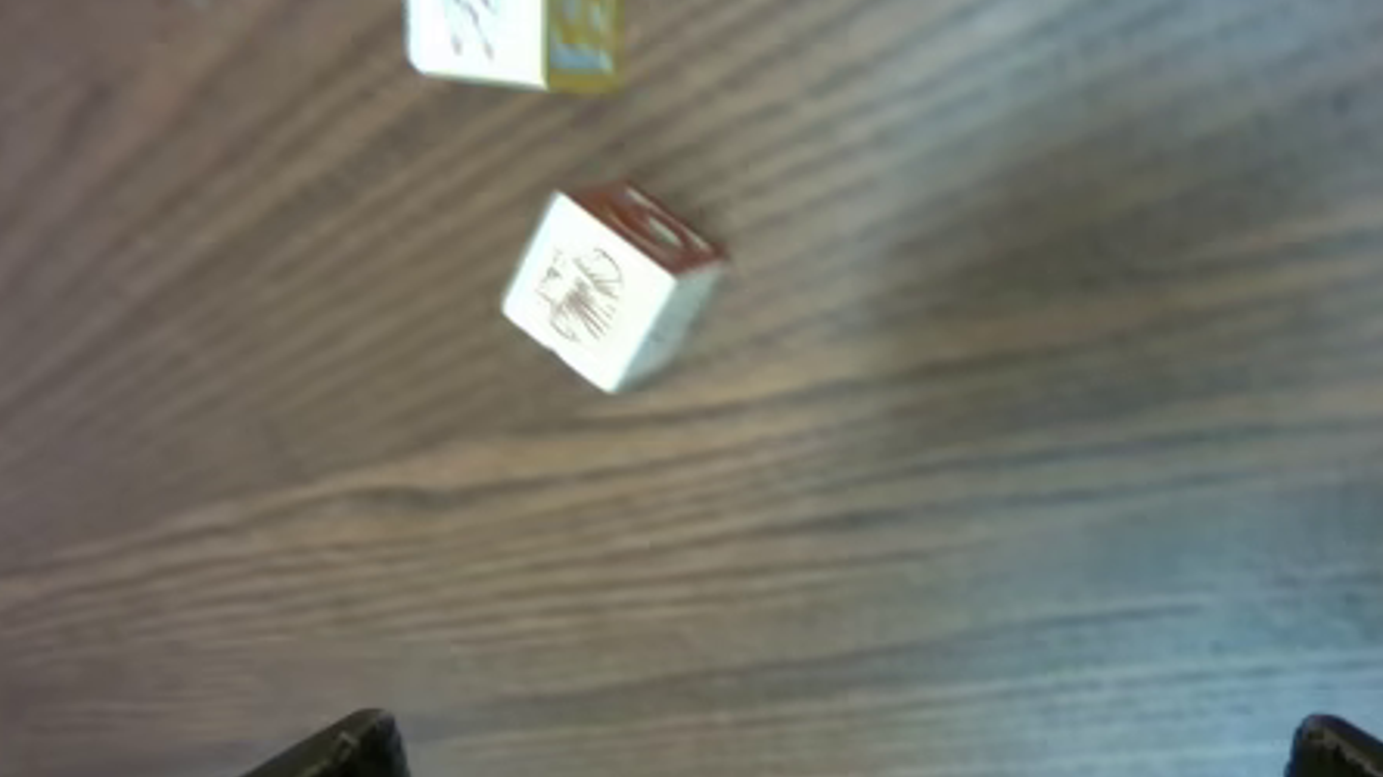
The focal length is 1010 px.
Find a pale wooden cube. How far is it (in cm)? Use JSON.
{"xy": [616, 268], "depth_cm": 20.0}
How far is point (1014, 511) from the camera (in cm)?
22.0
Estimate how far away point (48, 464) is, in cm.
31.0
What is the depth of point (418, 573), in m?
0.276
